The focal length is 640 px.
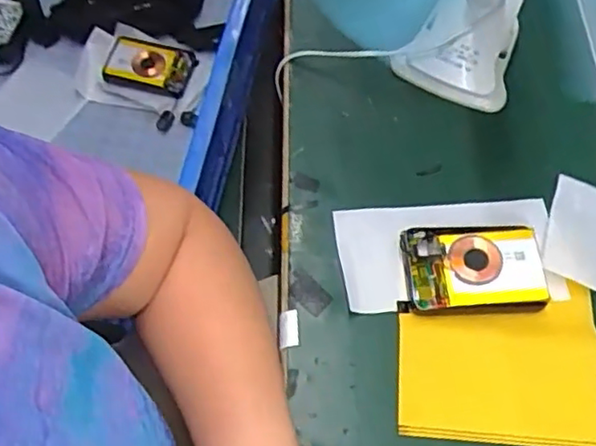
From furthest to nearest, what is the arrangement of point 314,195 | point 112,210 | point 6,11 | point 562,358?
1. point 6,11
2. point 314,195
3. point 562,358
4. point 112,210

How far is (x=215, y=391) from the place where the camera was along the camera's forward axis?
15.47 inches

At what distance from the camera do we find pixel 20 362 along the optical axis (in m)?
0.274

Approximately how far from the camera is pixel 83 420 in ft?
1.006

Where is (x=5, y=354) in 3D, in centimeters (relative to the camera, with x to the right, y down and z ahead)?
(-12.2, 5.5, 26.6)

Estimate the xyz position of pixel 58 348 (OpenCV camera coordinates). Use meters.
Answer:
(-0.112, 0.059, 0.297)

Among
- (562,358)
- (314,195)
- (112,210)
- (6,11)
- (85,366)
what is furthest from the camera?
(6,11)

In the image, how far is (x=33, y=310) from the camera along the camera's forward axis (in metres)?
0.283

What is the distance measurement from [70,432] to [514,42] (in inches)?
20.36

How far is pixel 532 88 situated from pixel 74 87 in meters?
0.552

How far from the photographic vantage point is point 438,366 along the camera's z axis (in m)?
0.470

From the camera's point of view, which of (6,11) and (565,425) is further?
(6,11)

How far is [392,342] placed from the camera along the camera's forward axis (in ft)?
1.575

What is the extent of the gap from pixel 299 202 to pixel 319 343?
123mm

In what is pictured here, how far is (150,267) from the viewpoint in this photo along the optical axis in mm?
415

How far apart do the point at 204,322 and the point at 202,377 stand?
0.035 meters

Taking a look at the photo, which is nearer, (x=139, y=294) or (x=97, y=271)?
(x=97, y=271)

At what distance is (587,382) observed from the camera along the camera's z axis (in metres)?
0.467

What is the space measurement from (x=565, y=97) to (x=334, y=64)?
220 millimetres

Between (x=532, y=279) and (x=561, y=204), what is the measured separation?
0.084 metres

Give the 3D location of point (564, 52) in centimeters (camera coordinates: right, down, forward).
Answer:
(24.3, -15.6, 58.3)

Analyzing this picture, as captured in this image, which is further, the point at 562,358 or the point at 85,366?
the point at 562,358

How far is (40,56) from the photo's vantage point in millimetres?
850
